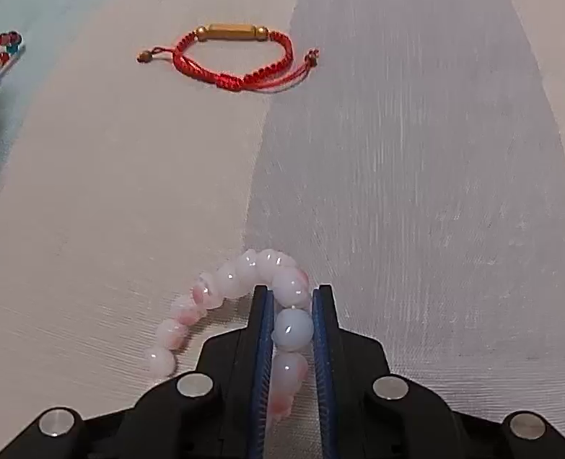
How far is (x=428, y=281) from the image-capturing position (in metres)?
0.17

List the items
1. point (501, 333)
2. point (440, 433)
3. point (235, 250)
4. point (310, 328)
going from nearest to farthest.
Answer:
point (440, 433)
point (310, 328)
point (501, 333)
point (235, 250)

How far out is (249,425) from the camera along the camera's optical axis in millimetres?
71

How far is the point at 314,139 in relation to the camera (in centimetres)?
20.3

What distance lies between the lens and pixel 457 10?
24.7 centimetres

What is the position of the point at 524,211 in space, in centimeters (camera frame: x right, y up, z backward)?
(10.6, 0.6, -17.5)

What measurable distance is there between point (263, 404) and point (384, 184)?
129 mm

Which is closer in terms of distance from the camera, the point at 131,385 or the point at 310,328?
the point at 310,328

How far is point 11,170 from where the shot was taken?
0.709ft

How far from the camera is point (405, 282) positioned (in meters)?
0.17

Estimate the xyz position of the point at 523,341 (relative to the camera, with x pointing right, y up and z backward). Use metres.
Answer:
(0.093, -0.045, -0.151)

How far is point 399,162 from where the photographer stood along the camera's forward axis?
7.61 inches

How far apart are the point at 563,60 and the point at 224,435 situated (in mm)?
272

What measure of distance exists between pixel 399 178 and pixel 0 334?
19.6 cm

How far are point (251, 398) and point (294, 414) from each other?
3.16 inches

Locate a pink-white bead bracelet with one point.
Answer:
(230, 291)

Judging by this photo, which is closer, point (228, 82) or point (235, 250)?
point (235, 250)

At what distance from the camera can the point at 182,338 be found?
16.3cm
